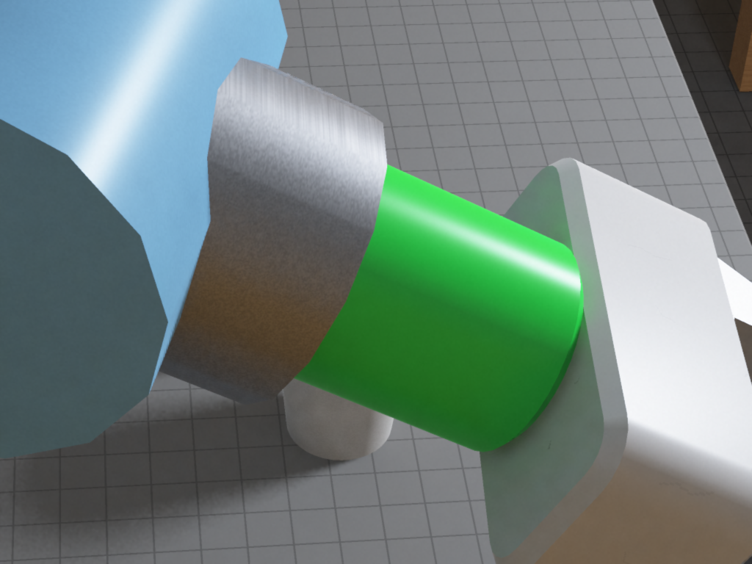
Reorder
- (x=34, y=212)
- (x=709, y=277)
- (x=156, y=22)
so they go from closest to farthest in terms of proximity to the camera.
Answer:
(x=34, y=212)
(x=156, y=22)
(x=709, y=277)

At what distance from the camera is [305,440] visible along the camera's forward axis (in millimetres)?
896

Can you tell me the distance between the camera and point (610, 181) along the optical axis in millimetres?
501

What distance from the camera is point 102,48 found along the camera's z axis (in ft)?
1.268

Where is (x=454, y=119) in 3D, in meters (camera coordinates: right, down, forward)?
(0.043, -0.089, 1.099)

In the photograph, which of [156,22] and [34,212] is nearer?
[34,212]

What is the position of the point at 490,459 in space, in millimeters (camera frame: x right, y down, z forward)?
(27, 42, 470)

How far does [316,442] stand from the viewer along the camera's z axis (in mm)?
892

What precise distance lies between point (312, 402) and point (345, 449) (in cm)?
3.3

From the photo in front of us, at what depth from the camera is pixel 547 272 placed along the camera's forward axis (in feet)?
1.487

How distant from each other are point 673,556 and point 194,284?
0.122 metres

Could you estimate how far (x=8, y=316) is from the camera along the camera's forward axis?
0.392m

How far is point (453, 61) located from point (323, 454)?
0.325 meters

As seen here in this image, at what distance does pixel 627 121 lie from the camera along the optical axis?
43.50 inches

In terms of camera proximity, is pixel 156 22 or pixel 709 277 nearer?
pixel 156 22

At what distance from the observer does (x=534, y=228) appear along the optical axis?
0.496m

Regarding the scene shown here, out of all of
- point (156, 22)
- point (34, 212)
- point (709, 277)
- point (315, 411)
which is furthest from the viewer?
point (315, 411)

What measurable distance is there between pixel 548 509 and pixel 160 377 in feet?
1.688

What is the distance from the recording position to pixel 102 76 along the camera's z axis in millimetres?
381

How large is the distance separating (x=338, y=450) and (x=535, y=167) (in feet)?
0.804

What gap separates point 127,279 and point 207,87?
5.0cm

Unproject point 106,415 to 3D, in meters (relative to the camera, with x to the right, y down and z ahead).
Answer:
(-0.054, 0.027, 0.405)
